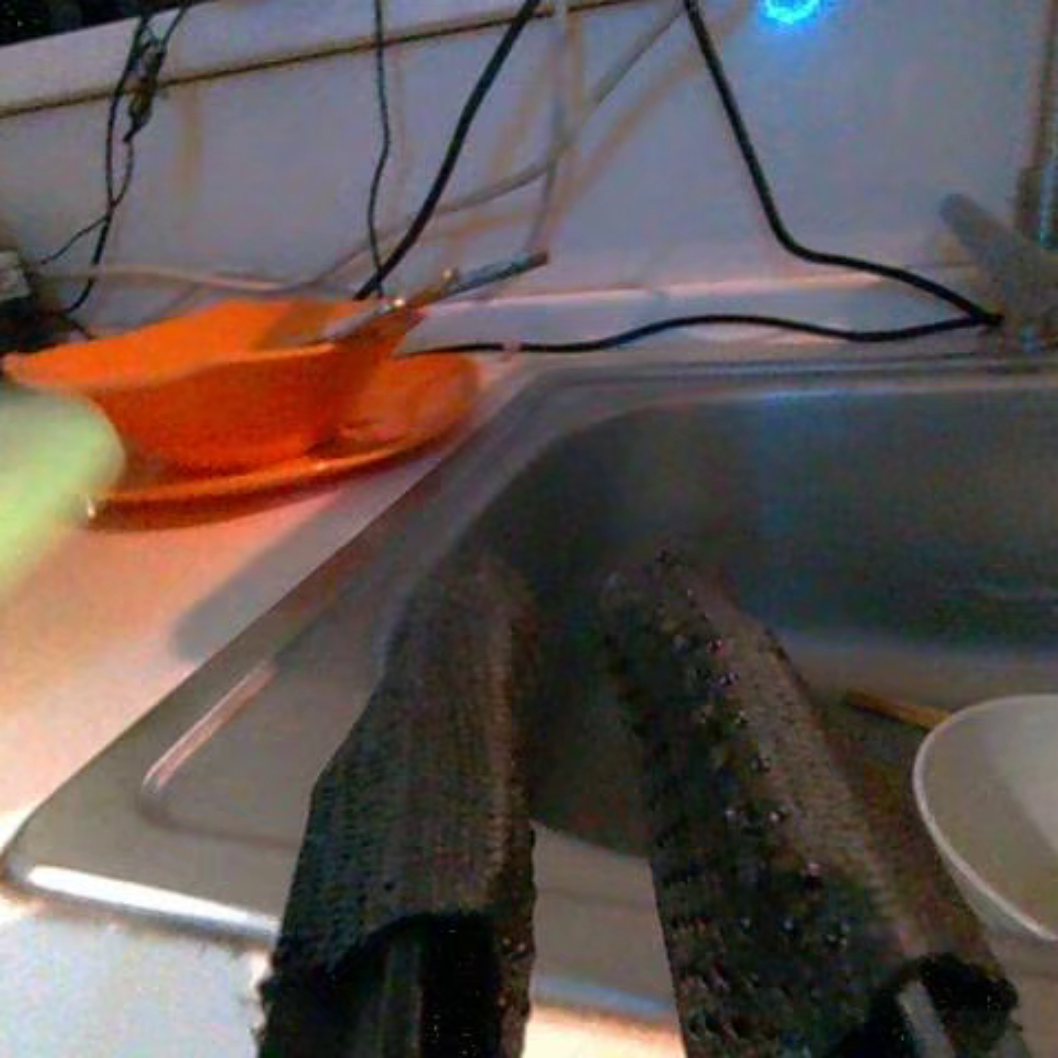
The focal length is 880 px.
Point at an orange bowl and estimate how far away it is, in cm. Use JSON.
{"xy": [206, 391], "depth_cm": 35.3}
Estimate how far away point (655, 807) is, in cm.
7.5
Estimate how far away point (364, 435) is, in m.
0.431
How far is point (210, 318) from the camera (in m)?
0.501
